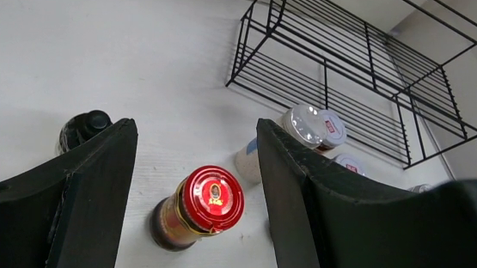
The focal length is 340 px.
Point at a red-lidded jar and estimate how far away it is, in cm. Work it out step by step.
Location: (205, 205)
Edges: (177, 190), (218, 234)
Span in the image = √((218 − 177)² + (234 − 190)²) = 60 px
Actual span ≈ 5.8 cm
Distance from the camera = focal length × actual span / span in the image = 340 × 5.8 / 60 = 32.9 cm
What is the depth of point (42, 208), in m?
0.066
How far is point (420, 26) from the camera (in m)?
0.956
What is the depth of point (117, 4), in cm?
60.3
